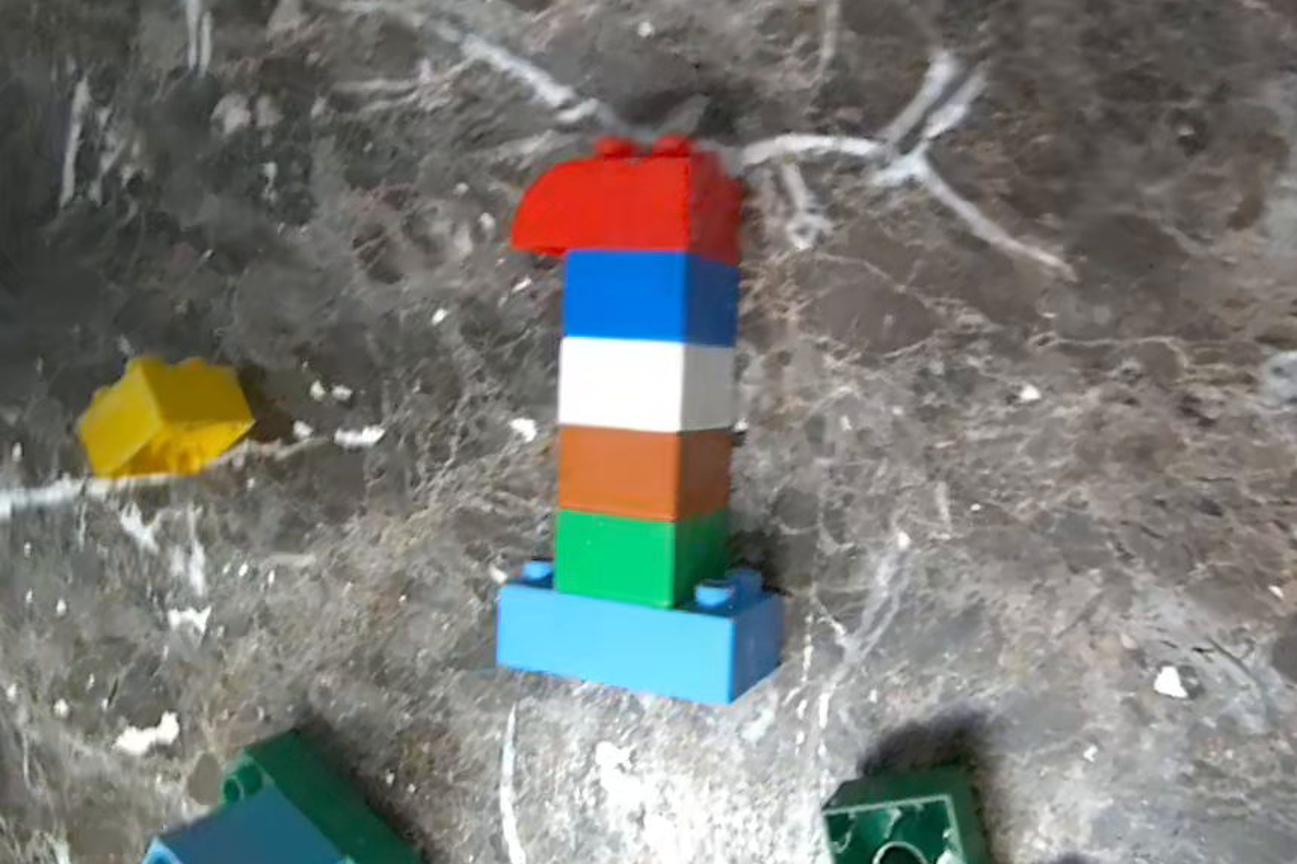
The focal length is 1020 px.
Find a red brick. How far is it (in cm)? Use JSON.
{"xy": [627, 203], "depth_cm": 23.4}
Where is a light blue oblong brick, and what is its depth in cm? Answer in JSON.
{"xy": [639, 641], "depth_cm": 24.0}
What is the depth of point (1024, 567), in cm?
23.9
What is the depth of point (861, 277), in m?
0.25
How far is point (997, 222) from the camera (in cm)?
23.6
